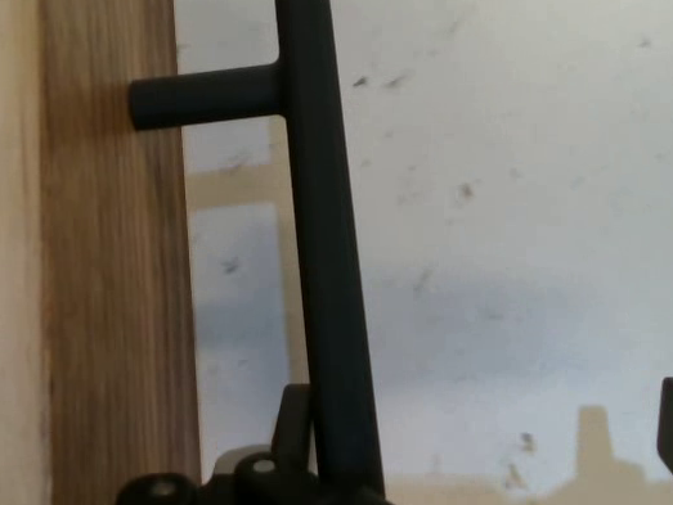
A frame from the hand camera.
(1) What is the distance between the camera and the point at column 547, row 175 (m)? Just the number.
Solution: 0.264
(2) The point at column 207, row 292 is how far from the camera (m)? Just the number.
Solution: 0.266
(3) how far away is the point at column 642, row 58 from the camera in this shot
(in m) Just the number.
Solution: 0.272
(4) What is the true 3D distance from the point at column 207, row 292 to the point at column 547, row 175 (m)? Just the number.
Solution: 0.122
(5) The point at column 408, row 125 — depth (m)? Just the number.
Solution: 0.275
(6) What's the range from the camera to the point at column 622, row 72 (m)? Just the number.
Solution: 0.271
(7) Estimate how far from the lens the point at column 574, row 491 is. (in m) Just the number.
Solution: 0.235
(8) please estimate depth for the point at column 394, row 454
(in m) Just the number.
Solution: 0.244
